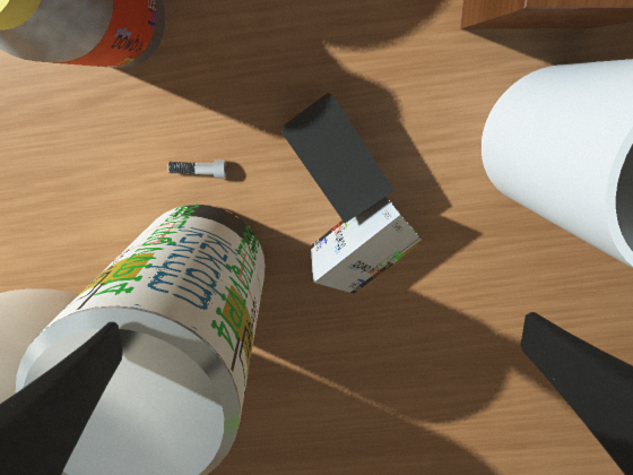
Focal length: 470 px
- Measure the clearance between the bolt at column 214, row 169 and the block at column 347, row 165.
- approx. 1.3 inches
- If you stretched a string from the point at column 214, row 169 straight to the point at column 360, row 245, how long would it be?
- approx. 3.1 inches
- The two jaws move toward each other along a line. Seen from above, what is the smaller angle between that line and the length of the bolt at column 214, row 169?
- approx. 3 deg
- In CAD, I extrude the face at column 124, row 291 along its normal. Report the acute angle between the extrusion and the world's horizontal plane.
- approx. 0 deg
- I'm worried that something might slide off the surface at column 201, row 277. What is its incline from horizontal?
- approx. 90 deg
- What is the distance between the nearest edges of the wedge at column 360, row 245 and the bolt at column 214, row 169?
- approx. 2.2 inches
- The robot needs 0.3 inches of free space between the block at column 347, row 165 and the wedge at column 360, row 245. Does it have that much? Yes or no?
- no
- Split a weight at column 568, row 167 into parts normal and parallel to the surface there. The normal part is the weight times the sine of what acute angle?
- approx. 0 deg
